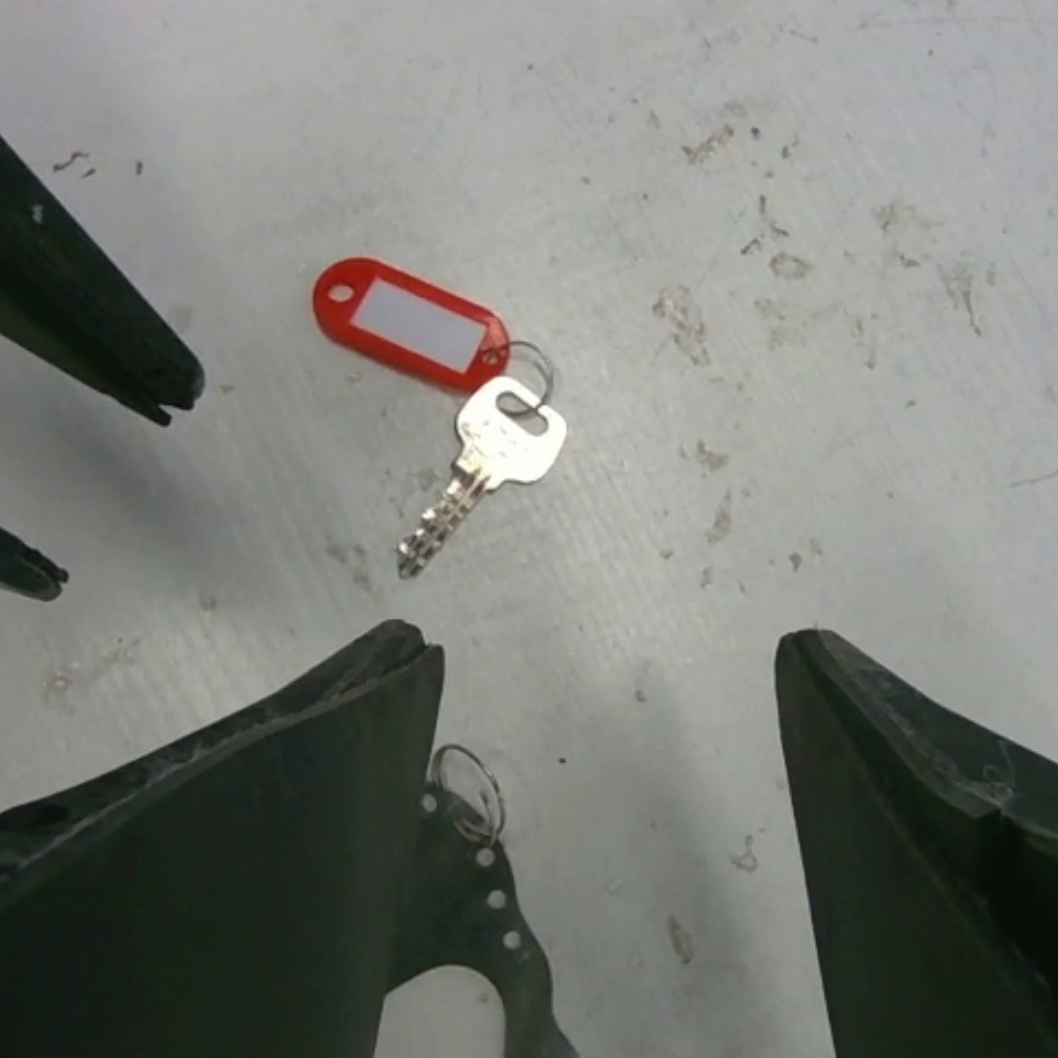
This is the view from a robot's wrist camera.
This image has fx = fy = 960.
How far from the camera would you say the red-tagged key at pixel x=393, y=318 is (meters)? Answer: The camera is separated from the red-tagged key at pixel x=393, y=318 by 0.230 m.
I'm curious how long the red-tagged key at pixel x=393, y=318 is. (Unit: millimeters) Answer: The estimate for the length of the red-tagged key at pixel x=393, y=318 is 49 mm.
